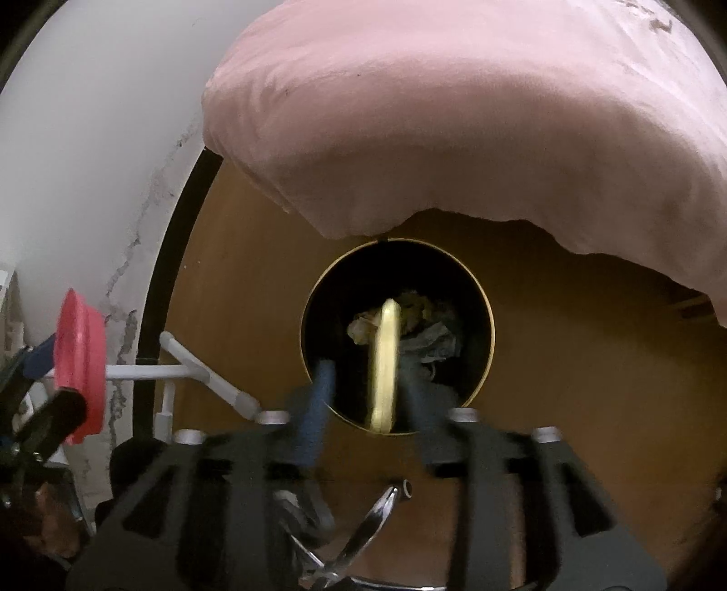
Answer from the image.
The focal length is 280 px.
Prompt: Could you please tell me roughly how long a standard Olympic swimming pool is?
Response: A standard Olympic swimming pool is 50 metres long.

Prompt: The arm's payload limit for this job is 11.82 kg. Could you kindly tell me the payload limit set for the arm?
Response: The arm's payload limit is 11.82 kg.

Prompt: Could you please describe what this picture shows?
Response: Looking down past a dark gripper, the picture shows a round black bin with some rubbish in it on a brown floor, with a pink cloth-covered piece of furniture beside it and a white wall to the left.

Prompt: So how far away from us is the wooden floor at <568, 364> in this picture?
Response: approx. 43.1 cm

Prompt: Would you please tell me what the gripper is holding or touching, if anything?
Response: The gripper appears to be holding a blurry, pale yellow, elongated object between its fingers.

Prompt: Out of the open round bin at <488, 337> and point <555, 402>, which is closer in?
Response: the open round bin at <488, 337>

